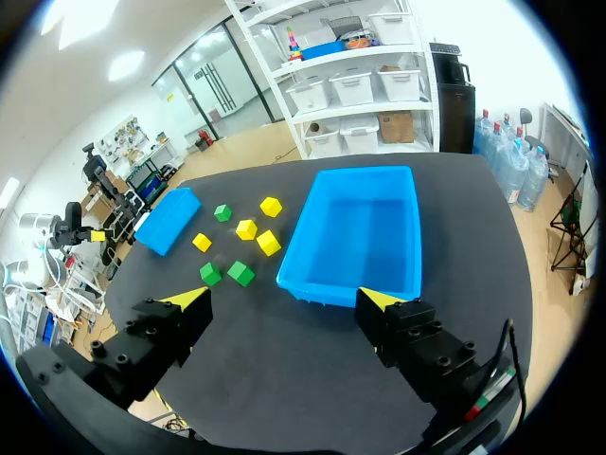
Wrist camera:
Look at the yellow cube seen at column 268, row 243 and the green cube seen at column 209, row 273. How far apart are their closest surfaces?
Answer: 10 cm.
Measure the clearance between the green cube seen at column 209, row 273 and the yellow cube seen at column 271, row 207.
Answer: 16 cm.
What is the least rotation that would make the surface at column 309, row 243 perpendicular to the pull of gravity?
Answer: 88 degrees.
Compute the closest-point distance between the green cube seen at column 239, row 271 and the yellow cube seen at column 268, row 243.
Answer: 4 cm.
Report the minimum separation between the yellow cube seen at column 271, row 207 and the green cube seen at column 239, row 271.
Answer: 13 cm.
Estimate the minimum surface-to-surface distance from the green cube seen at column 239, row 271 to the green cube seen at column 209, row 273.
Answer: 4 cm.
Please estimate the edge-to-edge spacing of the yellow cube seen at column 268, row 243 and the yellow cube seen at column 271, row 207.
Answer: 7 cm.
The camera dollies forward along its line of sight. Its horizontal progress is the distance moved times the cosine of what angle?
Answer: 46 degrees.
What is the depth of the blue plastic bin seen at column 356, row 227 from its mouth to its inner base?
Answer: 7 cm.
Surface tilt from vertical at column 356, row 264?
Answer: 88 degrees.
